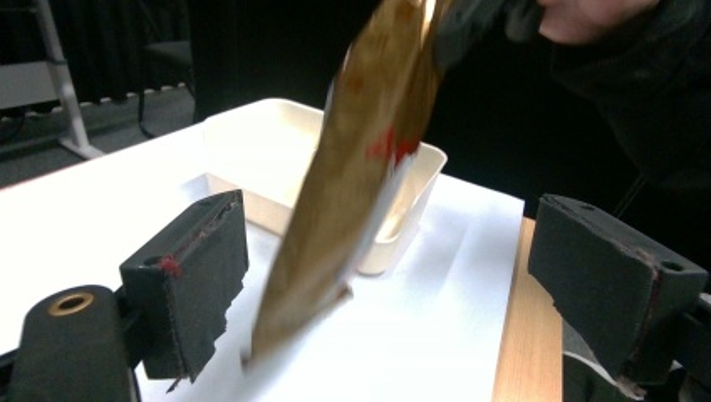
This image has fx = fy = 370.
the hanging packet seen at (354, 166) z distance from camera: 140 mm
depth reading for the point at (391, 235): 404 mm
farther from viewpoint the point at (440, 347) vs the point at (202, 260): the point at (440, 347)
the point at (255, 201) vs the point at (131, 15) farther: the point at (131, 15)
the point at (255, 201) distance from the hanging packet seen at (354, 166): 241 mm
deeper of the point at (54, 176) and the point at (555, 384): the point at (54, 176)
